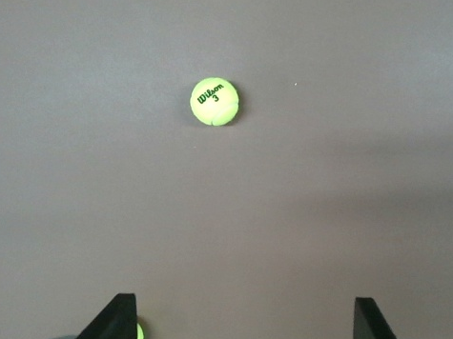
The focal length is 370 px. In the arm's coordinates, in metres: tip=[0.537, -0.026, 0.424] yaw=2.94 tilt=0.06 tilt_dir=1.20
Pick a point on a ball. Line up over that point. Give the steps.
Ball: at (214, 102)
Going straight down, the gripper lands at: (265, 178)
Gap right in the picture ≈ -0.067 m
Gap up in the picture ≈ 0.116 m
Picture right, in the arm's axes = (cos(yaw), sin(yaw)) = (cos(2.94), sin(2.94)) = (-0.980, 0.200)
Picture up, in the arm's axes = (-sin(yaw), cos(yaw)) = (-0.200, -0.980)
Move = gap right × picture right + gap up × picture up = -0.067 × (-0.980, 0.200) + 0.116 × (-0.200, -0.980) = (0.042, -0.127) m
Goal = tip + move = (0.537, -0.026) + (0.042, -0.127) = (0.579, -0.153) m
Distance to move = √(0.042² + (-0.127)²) = 0.134 m
Lined up to begin with (within 0.02 m)? 0.134 ≥ 0.02, so no
